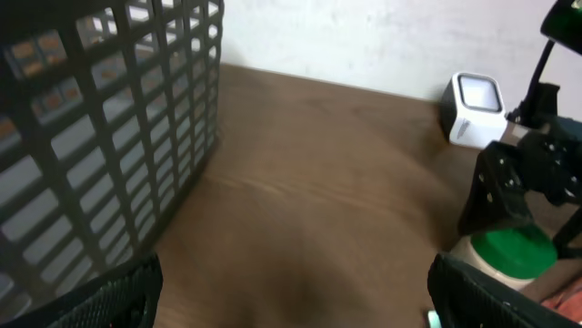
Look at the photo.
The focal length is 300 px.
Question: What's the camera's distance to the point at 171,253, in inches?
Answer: around 12.4 in

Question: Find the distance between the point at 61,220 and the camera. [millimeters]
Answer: around 163 mm

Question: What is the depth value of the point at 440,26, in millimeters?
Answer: around 552 mm

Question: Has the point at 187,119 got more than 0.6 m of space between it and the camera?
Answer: no

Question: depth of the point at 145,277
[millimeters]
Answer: around 88 mm

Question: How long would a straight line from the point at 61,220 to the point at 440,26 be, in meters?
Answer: around 0.633 m

